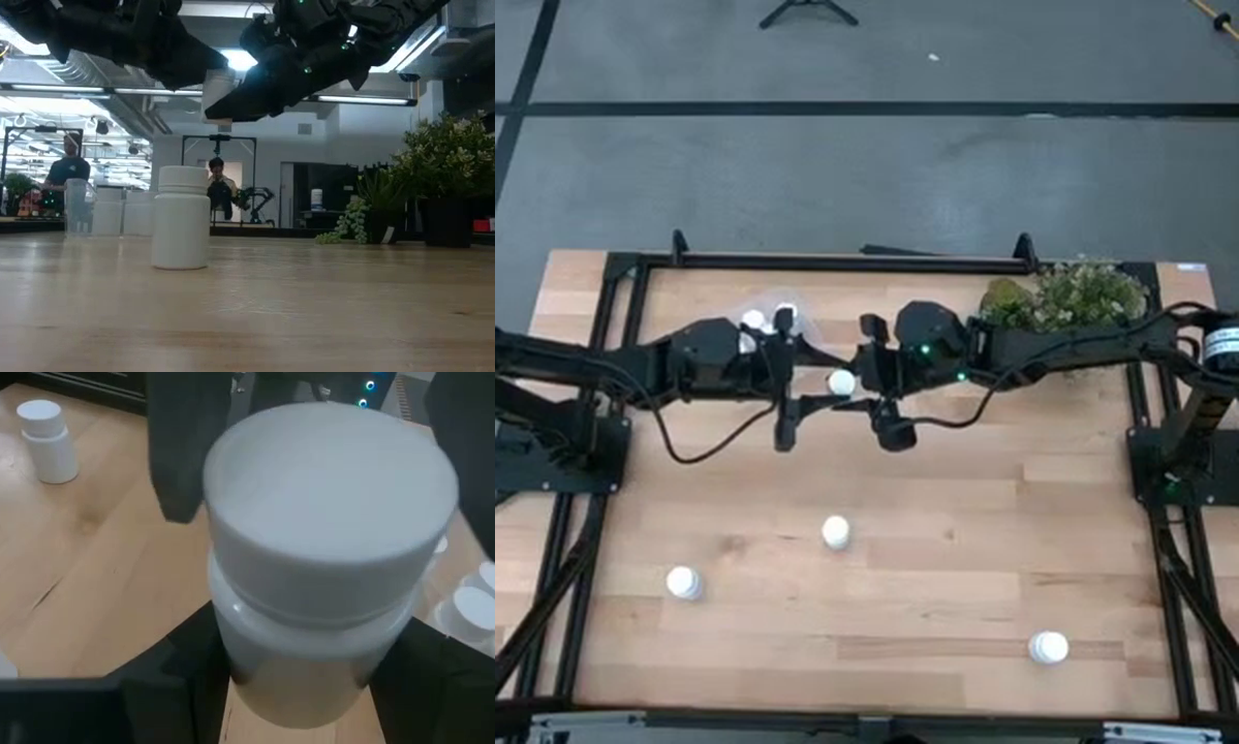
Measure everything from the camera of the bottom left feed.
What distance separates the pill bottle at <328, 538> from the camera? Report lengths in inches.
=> 1.7 inches
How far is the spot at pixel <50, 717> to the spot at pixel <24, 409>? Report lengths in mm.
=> 370 millimetres
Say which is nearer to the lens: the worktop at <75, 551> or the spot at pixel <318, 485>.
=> the spot at pixel <318, 485>
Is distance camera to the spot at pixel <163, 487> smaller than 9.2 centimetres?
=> yes
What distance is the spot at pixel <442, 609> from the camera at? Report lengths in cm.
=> 24.8 centimetres
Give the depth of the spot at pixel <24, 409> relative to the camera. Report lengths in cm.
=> 32.0 centimetres
